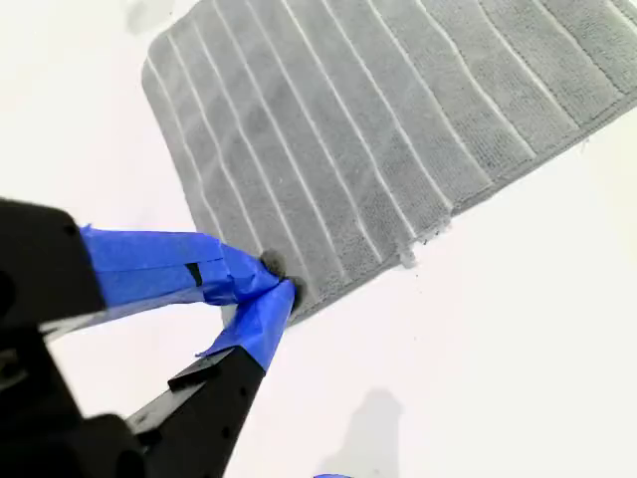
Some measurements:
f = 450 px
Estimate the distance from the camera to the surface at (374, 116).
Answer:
It's roughly 28.1 centimeters from the lens.
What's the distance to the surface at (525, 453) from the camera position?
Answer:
Depth: 21.6 centimeters.
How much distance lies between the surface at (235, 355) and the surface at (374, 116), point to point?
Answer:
I'd say 21.4 centimeters.
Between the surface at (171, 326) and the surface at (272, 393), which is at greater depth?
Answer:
The surface at (171, 326) is more distant.
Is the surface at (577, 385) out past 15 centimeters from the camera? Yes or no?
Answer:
yes
